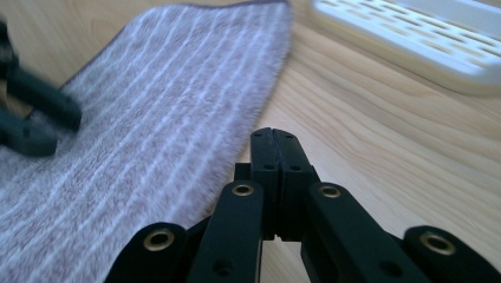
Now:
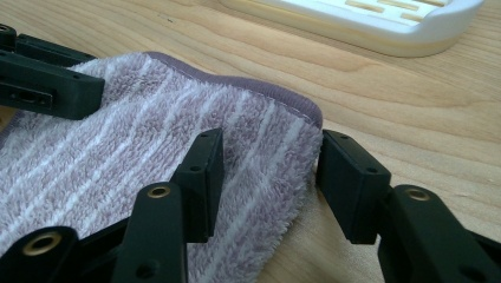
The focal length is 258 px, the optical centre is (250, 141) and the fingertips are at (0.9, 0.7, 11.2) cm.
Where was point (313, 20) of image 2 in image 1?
[391, 50]
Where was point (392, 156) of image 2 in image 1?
[437, 164]
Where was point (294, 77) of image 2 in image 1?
[365, 90]
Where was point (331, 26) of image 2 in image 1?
[405, 57]
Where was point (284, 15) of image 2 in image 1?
[366, 42]
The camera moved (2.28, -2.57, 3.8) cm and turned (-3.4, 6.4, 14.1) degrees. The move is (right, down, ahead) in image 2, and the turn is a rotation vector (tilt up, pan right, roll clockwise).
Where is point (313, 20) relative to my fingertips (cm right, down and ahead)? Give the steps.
Same point in image 1: (391, 50)
Lens distortion: small
Without the rotation = (391, 50) rotated by (3.4, -6.4, -14.1) degrees = (332, 10)
Disparity in x = 332 - 313 = 19 px
Pixels from centre = 332 - 250 = 82 px
Depth = (focal length * move right - pixels from centre * move ahead) / disparity = (258 * 2.28 - 82 * 3.8) / 19 = (588.24 - 311.6) / 19 = 276.64 / 19 = 14.6 cm
Right of the camera = (x - centre x) * depth / focal length = (313 - 250) * 14.6 / 258 = 3.6 cm
Down from the camera = (y - centre y) * depth / focal length = (20 - 141) * 14.6 / 258 = -6.8 cm
Offset = (right, down, depth) - fingertips = (3.6, -6.8, 14.6) - (0.9, 0.7, 11.2) = (2.7, -7.5, 3.4) cm
Between the fingers? no
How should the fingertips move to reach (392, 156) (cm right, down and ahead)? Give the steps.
Same point in image 1: (437, 164)
Lens distortion: small
Without the rotation = (437, 164) rotated by (3.4, -6.4, -14.1) degrees = (395, 108)
Disparity in y = 108 - 156 = -48 px
Pixels from centre = 108 - 141 = -33 px
Depth = (focal length * move down - pixels from centre * move ahead) / disparity = (258 * (-2.57) - (-33) * 3.8) / (-48) = (-663.06 - (-125.4)) / (-48) = -537.66 / (-48) = 11.2 cm
Right of the camera = (x - centre x) * depth / focal length = (392 - 250) * 11.2 / 258 = 6.2 cm
Down from the camera = (y - centre y) * depth / focal length = (156 - 141) * 11.2 / 258 = 0.7 cm
Offset = (right, down, depth) - fingertips = (6.2, 0.7, 11.2) - (0.9, 0.7, 11.2) = (5.3, 0.0, 0.0) cm
Between the fingers? no
